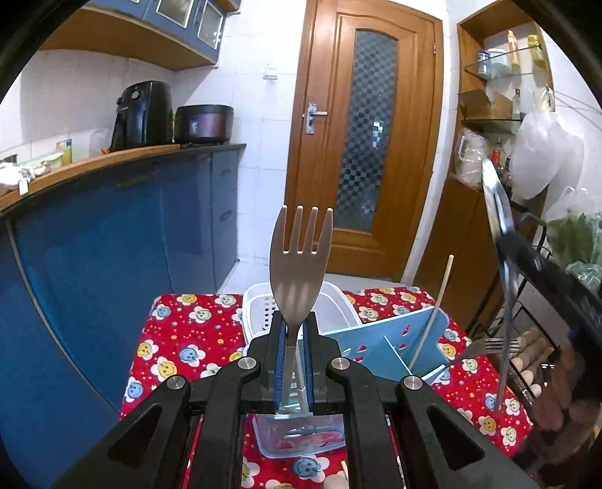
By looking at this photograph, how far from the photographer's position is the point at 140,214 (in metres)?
0.527

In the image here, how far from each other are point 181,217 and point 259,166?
2.280 feet

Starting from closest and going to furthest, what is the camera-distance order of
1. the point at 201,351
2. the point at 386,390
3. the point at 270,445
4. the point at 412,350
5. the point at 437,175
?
the point at 386,390 → the point at 270,445 → the point at 412,350 → the point at 201,351 → the point at 437,175

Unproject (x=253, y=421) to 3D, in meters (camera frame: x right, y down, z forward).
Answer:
(-0.049, 0.188, 0.213)

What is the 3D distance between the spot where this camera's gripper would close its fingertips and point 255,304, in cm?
18.6

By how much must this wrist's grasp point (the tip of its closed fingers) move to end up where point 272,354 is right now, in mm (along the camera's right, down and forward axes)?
(-10, 5, -42)

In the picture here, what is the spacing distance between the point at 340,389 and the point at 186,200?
859mm

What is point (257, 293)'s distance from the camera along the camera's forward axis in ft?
1.006

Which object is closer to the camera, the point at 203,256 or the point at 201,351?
the point at 201,351

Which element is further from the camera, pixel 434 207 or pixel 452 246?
pixel 434 207

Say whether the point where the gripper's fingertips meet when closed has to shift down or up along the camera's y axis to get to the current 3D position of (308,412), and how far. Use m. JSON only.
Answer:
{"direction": "down", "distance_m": 0.056}

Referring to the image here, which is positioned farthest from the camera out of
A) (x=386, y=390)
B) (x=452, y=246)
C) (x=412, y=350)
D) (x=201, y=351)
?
(x=452, y=246)

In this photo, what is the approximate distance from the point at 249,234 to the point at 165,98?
3.310 ft

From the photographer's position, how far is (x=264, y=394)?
2.69 inches

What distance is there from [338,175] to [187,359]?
123.0 centimetres

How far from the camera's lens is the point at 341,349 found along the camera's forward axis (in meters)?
0.187

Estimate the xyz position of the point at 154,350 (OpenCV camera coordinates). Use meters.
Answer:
(-0.210, 0.138, 0.276)

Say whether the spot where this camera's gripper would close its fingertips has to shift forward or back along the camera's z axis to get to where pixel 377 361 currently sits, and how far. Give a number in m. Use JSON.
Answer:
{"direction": "forward", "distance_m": 0.072}

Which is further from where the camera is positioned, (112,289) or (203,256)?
(203,256)

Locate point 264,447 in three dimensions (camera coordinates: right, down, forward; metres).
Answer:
(-0.031, 0.186, 0.168)

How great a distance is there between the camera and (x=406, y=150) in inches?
45.24

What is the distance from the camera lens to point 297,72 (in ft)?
3.252

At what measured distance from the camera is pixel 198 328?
0.333 m

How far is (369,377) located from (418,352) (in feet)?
0.644

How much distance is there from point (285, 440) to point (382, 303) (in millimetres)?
353

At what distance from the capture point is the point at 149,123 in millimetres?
629

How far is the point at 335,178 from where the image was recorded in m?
1.276
